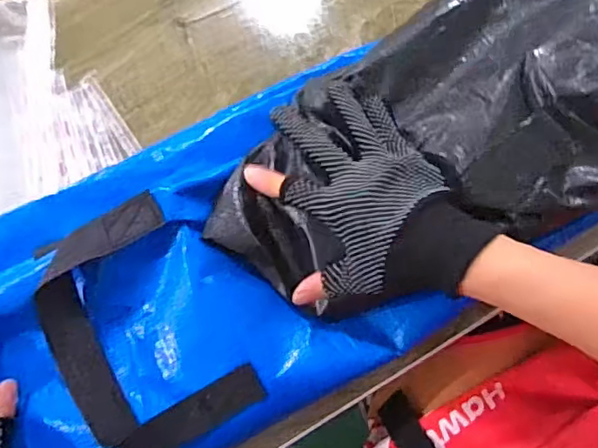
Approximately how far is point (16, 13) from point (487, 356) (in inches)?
20.42

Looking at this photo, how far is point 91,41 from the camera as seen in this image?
54.4cm

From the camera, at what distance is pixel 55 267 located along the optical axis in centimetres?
43.9

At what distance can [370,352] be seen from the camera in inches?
16.86

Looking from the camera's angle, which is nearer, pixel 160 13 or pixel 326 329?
pixel 326 329

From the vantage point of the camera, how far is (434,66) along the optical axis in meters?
0.421

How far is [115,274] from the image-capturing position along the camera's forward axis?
449 mm

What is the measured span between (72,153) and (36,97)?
6.2cm

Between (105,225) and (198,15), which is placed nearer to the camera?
(105,225)

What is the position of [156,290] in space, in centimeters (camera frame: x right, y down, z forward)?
(-9.9, 4.9, 44.7)

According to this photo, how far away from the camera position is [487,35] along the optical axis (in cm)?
39.7

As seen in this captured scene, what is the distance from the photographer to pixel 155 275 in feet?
1.455

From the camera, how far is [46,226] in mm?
493

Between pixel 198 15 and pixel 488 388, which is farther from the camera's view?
pixel 198 15

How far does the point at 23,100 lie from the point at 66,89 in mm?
38

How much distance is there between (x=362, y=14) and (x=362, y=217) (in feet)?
0.740

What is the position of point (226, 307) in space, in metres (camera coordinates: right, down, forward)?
(-0.048, 0.061, 0.432)

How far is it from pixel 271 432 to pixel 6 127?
0.346 m

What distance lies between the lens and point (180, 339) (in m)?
0.441

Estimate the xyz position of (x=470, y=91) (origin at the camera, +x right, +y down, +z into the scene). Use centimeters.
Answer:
(12.6, -9.7, 39.4)

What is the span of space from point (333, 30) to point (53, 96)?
0.247 metres
